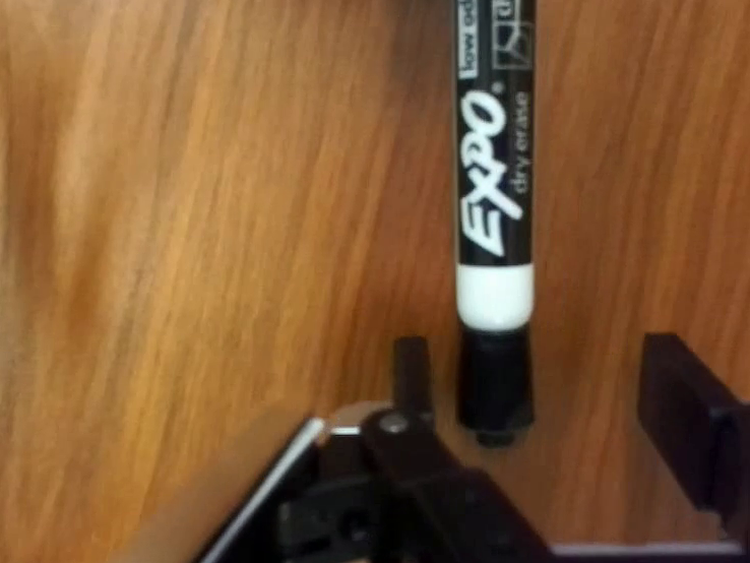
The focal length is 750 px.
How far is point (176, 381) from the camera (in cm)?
16.7
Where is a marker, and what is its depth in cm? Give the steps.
Location: (497, 173)
Endpoints: (455, 188), (533, 188)
Apparent span = 533 − 455 = 78 px
Real span ≈ 1.5 cm
Distance = focal length × real span ÷ apparent span = 750 × 1.5 ÷ 78 = 14.4 cm
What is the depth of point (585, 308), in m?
0.173
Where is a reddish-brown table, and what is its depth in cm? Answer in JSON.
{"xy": [122, 356], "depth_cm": 16.4}
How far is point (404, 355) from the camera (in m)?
0.154
